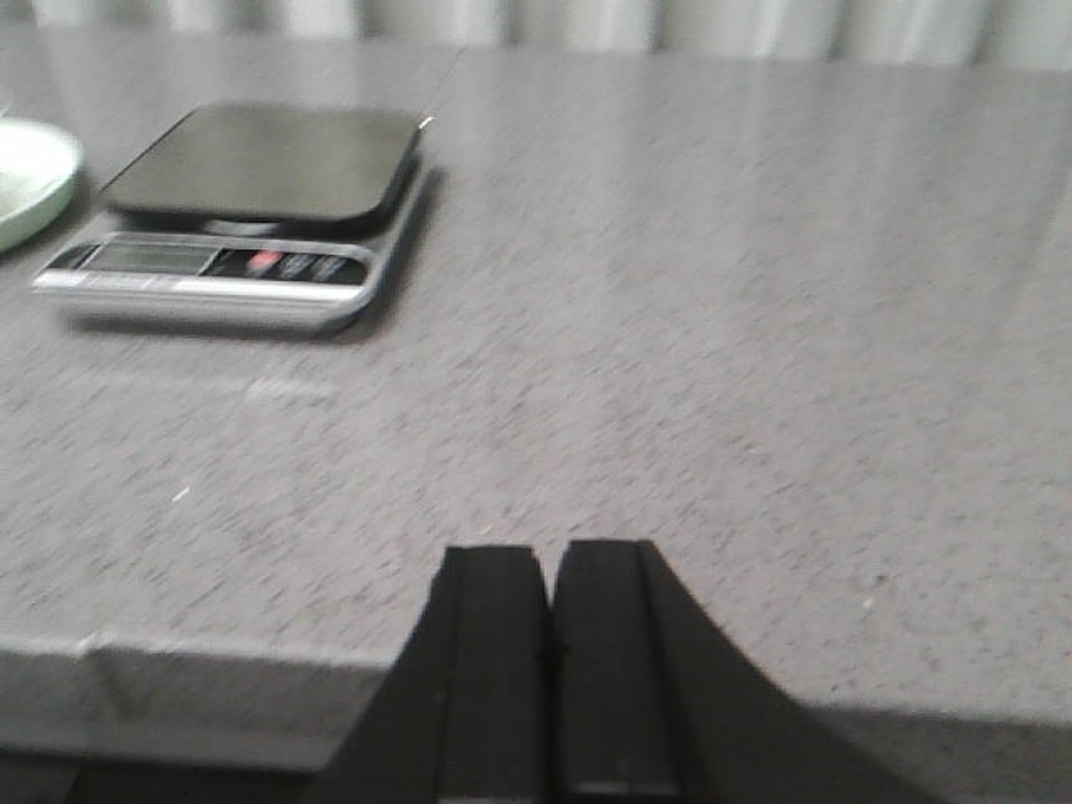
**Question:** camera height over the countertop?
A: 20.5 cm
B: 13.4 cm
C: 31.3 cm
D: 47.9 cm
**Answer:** A

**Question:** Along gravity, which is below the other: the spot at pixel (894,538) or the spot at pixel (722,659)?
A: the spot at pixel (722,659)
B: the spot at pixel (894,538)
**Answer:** B

